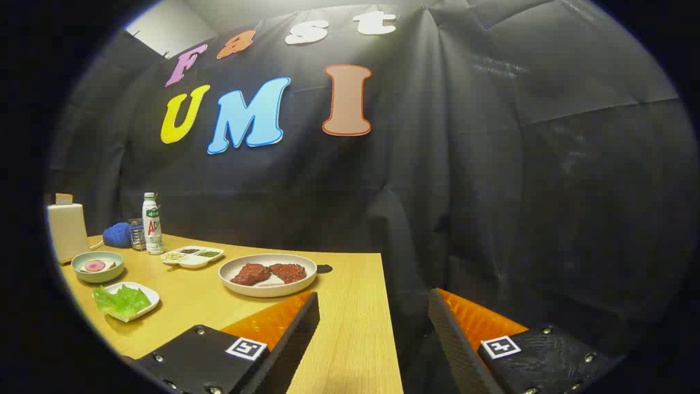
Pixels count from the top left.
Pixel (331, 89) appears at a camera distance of 63.2 centimeters.
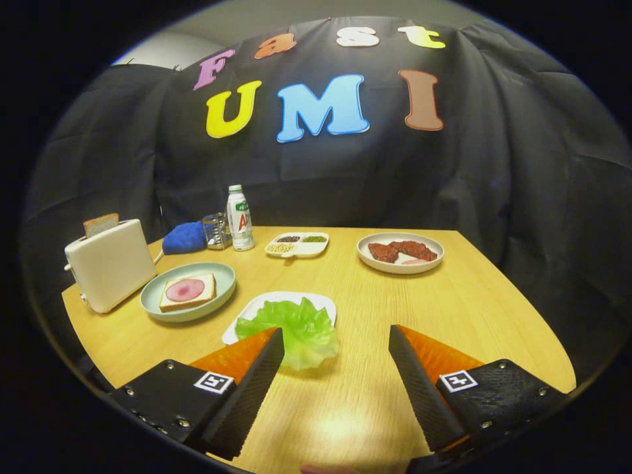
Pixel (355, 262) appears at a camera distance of 44.8 centimeters.
